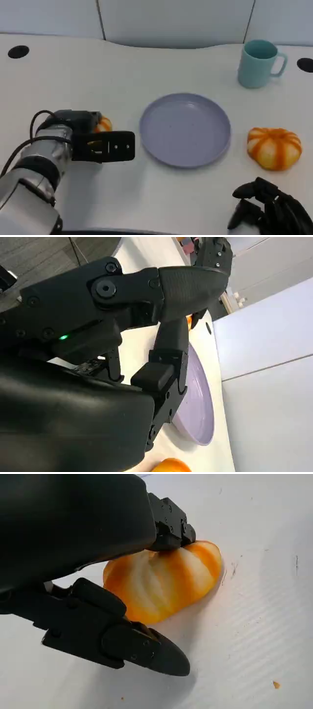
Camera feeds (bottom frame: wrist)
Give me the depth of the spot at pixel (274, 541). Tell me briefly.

The range from the camera to the spot at pixel (274, 541) is 17.6 cm.

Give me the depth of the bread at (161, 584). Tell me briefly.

The range from the camera to the bread at (161, 584) is 14.3 cm.

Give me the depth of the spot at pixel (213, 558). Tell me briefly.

The range from the camera to the spot at pixel (213, 558) is 15.4 cm.

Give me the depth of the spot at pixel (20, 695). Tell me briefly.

The range from the camera to the spot at pixel (20, 695) is 17.3 cm.

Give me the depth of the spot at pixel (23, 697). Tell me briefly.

The range from the camera to the spot at pixel (23, 697) is 17.0 cm.

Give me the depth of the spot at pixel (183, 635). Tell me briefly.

The range from the camera to the spot at pixel (183, 635) is 14.9 cm.

